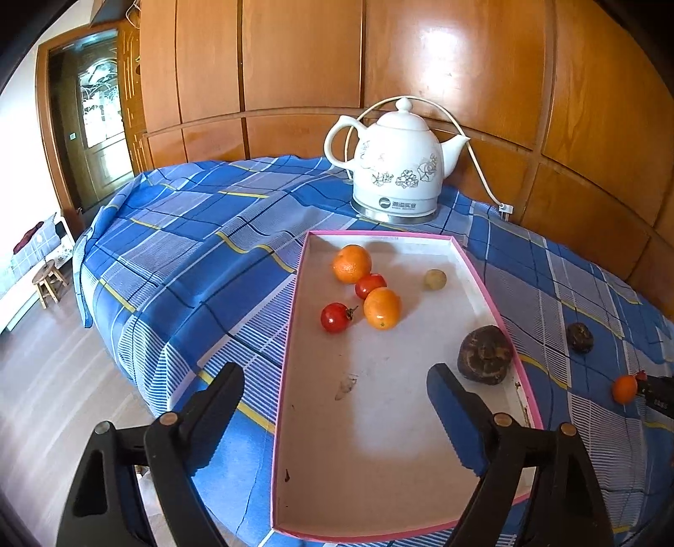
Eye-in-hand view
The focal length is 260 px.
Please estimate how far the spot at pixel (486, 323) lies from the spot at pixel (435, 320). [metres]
0.054 metres
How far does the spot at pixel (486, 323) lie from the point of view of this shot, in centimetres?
22.6 centimetres
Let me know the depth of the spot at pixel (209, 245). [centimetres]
31.6 centimetres
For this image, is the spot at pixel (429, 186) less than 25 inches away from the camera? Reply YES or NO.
YES
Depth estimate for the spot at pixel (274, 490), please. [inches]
4.4 inches
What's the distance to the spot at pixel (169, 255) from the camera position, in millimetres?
335 millimetres
